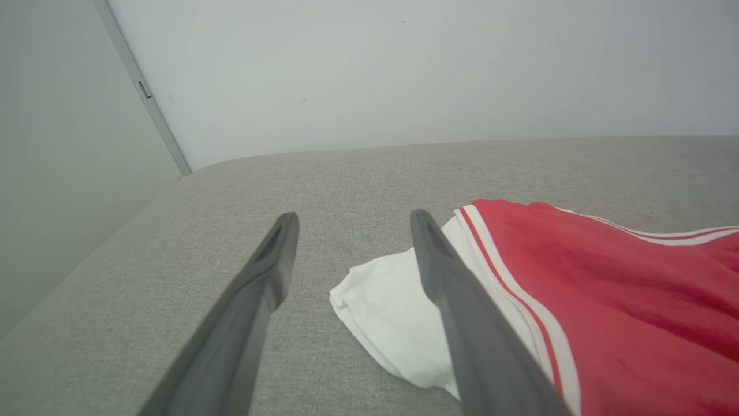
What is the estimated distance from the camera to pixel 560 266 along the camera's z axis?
18.7 centimetres

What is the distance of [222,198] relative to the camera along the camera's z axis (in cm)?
35.8

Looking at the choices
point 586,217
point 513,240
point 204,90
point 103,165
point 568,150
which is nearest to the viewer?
point 513,240

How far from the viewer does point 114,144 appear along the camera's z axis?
0.530 m

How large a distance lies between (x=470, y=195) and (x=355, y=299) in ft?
0.541

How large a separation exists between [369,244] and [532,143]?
1.000 feet

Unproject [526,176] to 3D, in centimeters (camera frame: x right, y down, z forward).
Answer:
(17.5, -2.5, 31.4)

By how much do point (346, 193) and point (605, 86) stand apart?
1.794ft

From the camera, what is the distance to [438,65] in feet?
1.736

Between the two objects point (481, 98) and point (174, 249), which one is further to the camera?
point (481, 98)

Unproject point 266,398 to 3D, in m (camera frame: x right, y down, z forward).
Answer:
(-0.060, 0.117, 0.161)

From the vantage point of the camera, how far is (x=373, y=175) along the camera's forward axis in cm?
35.4

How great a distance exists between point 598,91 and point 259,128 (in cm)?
69.5

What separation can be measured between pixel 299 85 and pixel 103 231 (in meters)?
0.463

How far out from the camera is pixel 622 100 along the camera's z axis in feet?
1.718

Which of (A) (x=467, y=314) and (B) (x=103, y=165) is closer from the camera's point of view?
(A) (x=467, y=314)

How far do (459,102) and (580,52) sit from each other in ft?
0.729

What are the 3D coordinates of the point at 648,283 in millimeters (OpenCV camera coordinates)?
(172, 53, 167)

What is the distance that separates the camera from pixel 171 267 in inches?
10.23

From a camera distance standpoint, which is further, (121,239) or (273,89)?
(273,89)

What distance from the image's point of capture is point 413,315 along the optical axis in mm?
184

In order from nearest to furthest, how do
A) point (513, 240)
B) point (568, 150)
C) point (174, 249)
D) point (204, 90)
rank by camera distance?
point (513, 240)
point (174, 249)
point (568, 150)
point (204, 90)

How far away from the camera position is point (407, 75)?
545 millimetres
